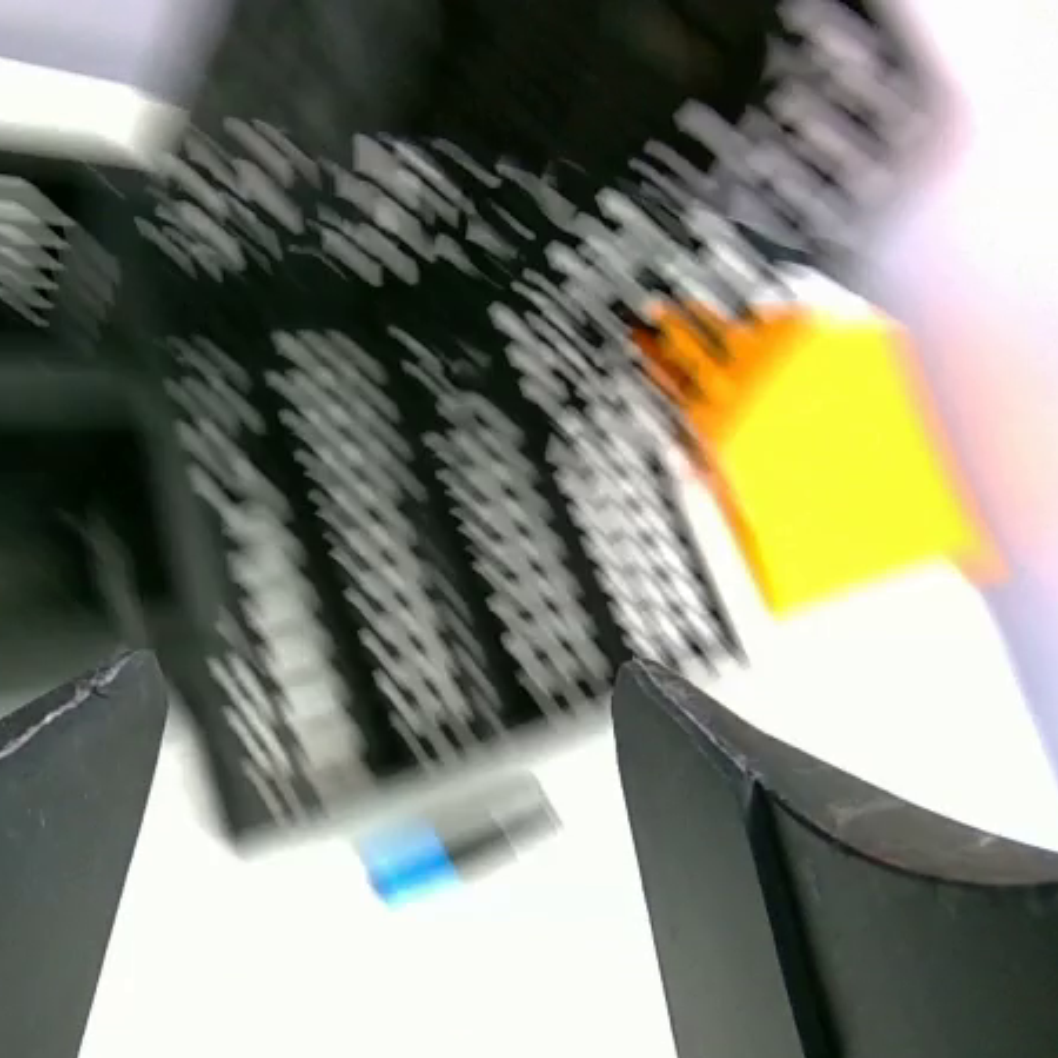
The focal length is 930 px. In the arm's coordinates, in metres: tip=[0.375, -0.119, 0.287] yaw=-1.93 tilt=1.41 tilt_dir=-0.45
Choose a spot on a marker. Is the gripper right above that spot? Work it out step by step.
Marker: at (459, 847)
Where the gripper would land: (52, 905)
Offset right in the picture ≈ 0.182 m
Offset up in the picture ≈ 0.042 m
Picture right, in the arm's axes = (cos(yaw), sin(yaw)) = (cos(-1.93), sin(-1.93)) = (-0.352, -0.936)
Picture up, in the arm's axes = (-sin(yaw), cos(yaw)) = (0.936, -0.352)
Move = offset right × picture right + offset up × picture up = 0.182 × (-0.352, -0.936) + 0.042 × (0.936, -0.352) = (-0.025, -0.185) m
Goal = tip + move = (0.375, -0.119) + (-0.025, -0.185) = (0.350, -0.304) m
Length of the move = √((-0.025)² + (-0.185)²) = 0.187 m
Lined up (within 0.02 m)? 0.187 ≥ 0.02, so no
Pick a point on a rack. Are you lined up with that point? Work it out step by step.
Rack: at (459, 471)
Where the gripper would land: (52, 905)
Offset right in the picture ≈ 0.176 m
Offset up in the picture ≈ 0.253 m
Picture right, in the arm's axes = (cos(yaw), sin(yaw)) = (cos(-1.93), sin(-1.93)) = (-0.352, -0.936)
Picture up, in the arm's axes = (-sin(yaw), cos(yaw)) = (0.936, -0.352)
Move = offset right × picture right + offset up × picture up = 0.176 × (-0.352, -0.936) + 0.253 × (0.936, -0.352) = (0.175, -0.254) m
Goal = tip + move = (0.375, -0.119) + (0.175, -0.254) = (0.550, -0.373) m
Length of the move = √(0.175² + (-0.254)²) = 0.308 m
Lined up (within 0.02 m)? 0.308 ≥ 0.02, so no
